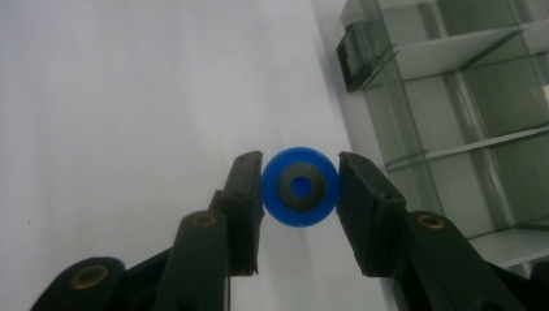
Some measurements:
A straight line from the grey core at 299,188 to the point at 18,148 would be 151 millimetres long.
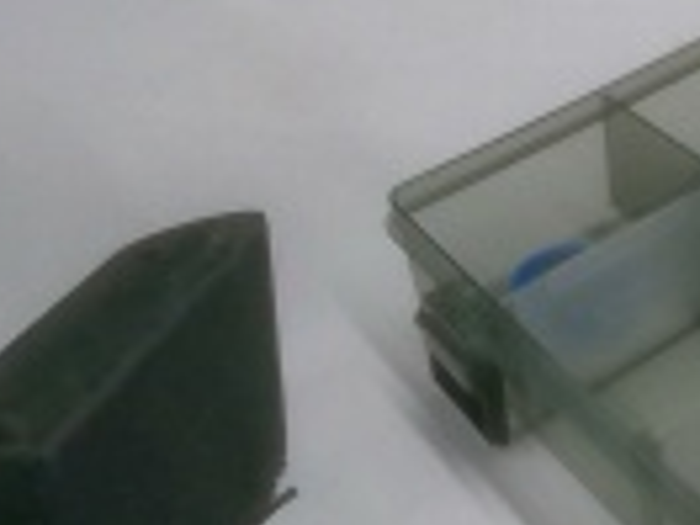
A straight line from the point at 315,18 to the point at 432,320 would be 206 millimetres long.
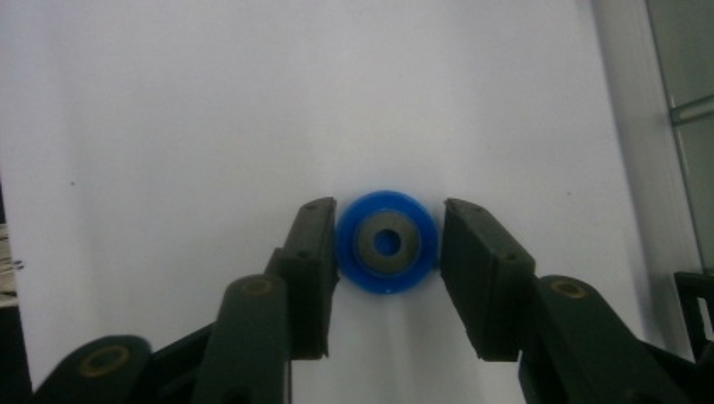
A straight line from the point at 226,111 to the point at 241,265 would be 47 millimetres long.
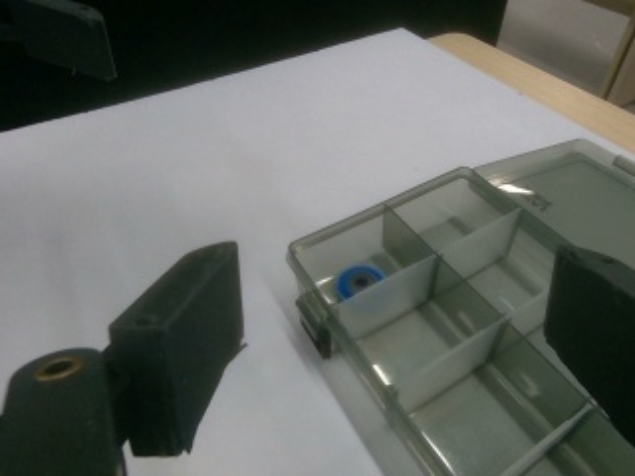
A straight line from the point at 143,112 to the point at 514,127 would be 351 millimetres long.
